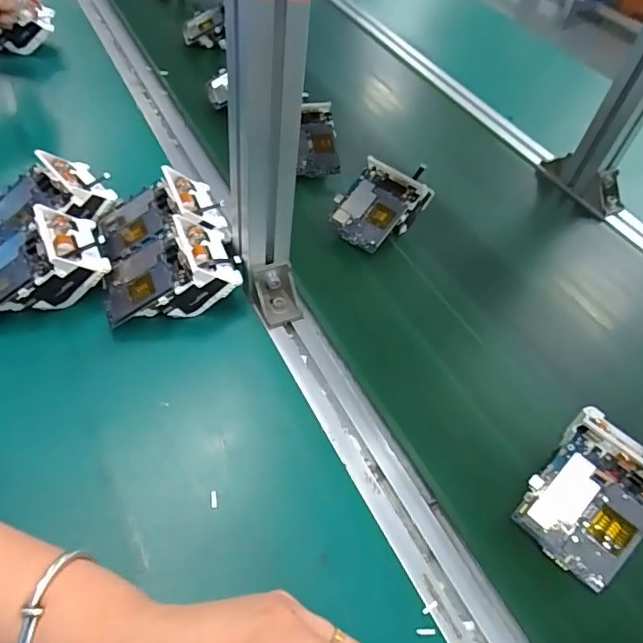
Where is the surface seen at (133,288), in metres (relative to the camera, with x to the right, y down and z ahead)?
(-0.161, -0.029, 0.432)

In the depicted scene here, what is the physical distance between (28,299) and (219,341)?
160 mm

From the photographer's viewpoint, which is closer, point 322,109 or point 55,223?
point 55,223

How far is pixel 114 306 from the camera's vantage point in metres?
0.431

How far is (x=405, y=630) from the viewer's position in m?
0.317

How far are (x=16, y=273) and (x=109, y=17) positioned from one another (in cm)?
64.9

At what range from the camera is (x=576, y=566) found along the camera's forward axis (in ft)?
1.108

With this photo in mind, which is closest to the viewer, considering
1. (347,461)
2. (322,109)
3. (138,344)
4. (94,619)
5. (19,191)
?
(94,619)

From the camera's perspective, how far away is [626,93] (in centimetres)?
54.1

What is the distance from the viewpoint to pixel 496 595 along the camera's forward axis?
33.9 cm

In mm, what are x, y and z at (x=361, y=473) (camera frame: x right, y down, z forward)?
(30, 114, 378)

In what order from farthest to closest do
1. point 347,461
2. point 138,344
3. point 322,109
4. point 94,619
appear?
point 322,109
point 138,344
point 347,461
point 94,619

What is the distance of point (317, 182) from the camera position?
0.604m

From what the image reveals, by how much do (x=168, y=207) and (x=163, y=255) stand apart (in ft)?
0.190

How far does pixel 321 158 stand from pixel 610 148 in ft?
1.095

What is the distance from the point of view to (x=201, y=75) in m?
0.728

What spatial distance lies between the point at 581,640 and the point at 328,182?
497 millimetres

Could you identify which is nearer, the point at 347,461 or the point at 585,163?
the point at 347,461

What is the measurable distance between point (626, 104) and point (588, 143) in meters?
0.057

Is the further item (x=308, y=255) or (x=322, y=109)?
(x=322, y=109)

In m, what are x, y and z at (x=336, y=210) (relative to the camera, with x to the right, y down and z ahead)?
(0.016, -0.118, 0.536)

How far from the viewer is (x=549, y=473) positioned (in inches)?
14.12

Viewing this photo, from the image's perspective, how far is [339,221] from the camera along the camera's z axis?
1.751ft
